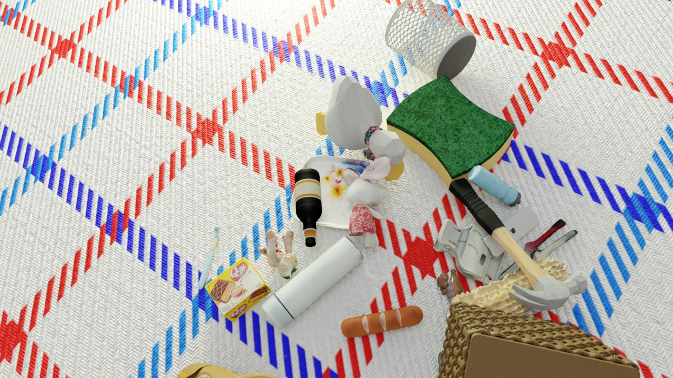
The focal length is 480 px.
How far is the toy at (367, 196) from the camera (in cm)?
104.3
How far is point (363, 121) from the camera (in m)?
1.043
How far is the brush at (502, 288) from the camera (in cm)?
91.3
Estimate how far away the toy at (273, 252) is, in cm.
104.5
